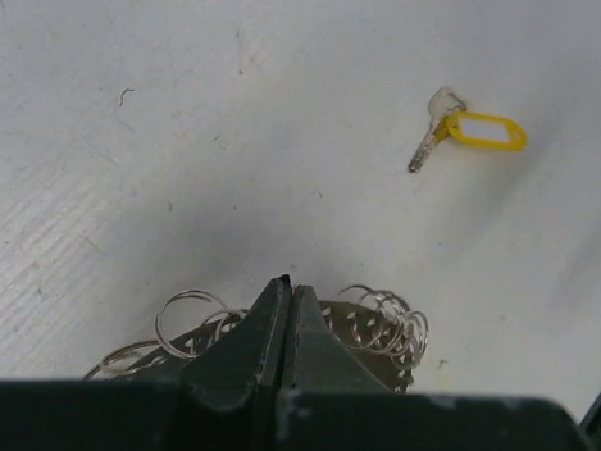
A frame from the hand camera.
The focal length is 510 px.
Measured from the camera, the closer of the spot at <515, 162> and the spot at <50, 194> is the spot at <50, 194>.
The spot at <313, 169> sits 24.8 centimetres from the camera.
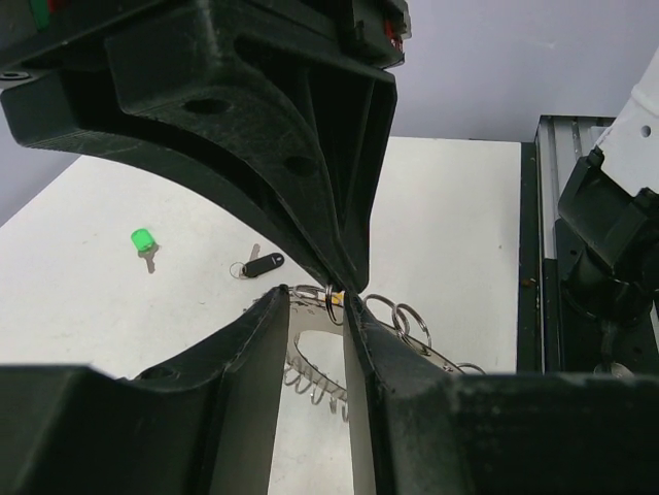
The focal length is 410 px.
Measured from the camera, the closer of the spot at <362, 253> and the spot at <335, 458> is the spot at <362, 253>.
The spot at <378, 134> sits 14.4 centimetres from the camera.
